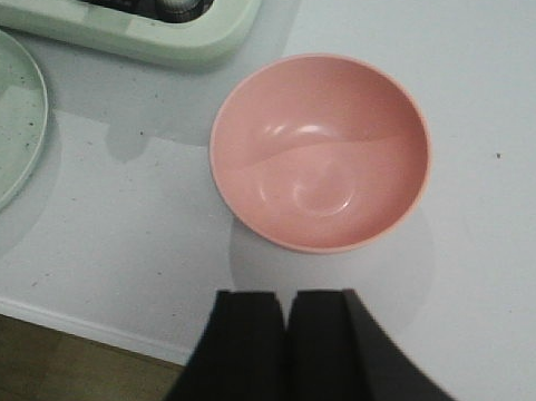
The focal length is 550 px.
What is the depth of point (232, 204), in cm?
32.8
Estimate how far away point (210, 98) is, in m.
0.417
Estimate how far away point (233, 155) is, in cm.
35.7
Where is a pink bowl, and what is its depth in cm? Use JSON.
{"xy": [320, 144], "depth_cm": 38.9}
